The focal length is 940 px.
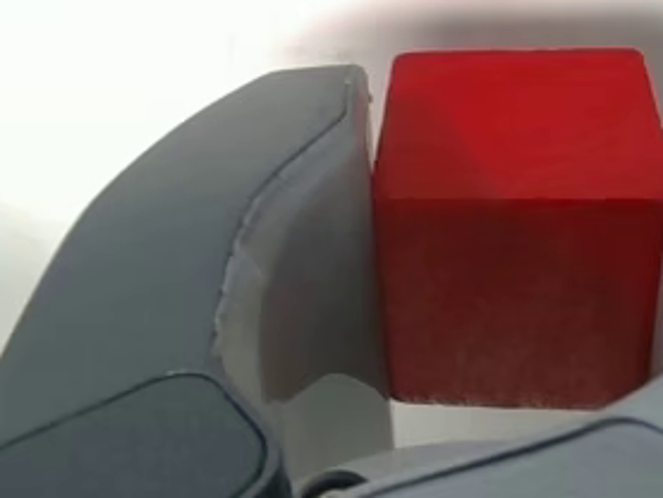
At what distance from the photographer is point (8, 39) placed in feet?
0.646

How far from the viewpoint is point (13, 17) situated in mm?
194

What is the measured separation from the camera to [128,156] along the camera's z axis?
21.2cm

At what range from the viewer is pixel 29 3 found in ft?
0.628

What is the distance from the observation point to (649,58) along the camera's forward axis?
18.5 cm

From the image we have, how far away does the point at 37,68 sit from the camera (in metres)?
0.201

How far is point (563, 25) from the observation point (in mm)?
183
